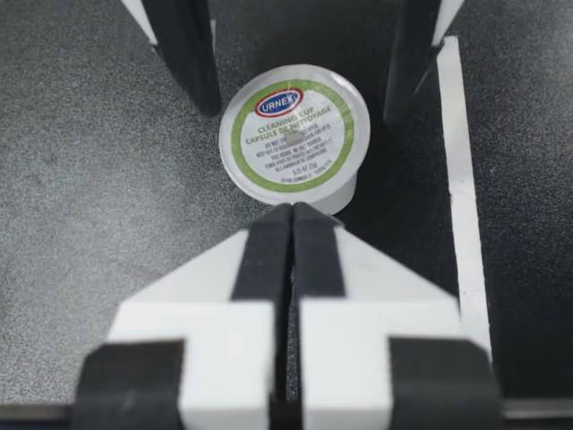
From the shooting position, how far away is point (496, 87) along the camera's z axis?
222 mm

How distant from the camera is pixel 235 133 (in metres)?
0.193

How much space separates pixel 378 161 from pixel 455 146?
0.030 metres

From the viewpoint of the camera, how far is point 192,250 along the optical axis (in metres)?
0.221

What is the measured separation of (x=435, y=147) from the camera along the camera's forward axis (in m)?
0.219

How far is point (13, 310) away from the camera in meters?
0.225

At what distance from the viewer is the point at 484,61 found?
0.226 meters

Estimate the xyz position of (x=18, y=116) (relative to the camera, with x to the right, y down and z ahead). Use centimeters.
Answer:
(-11.8, -4.7, 25.3)

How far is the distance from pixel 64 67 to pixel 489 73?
183 millimetres

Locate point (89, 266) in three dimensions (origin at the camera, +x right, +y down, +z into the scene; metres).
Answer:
(-0.077, 0.017, 0.226)

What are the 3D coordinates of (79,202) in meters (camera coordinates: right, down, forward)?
(-0.084, -0.009, 0.235)

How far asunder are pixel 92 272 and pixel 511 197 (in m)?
0.162

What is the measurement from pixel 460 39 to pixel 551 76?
3.8 centimetres

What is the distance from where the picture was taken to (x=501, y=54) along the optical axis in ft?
0.742

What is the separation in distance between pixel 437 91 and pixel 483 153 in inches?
1.23

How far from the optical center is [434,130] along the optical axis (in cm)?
22.1

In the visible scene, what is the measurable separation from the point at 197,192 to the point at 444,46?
116mm

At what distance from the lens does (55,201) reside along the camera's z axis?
0.778 ft
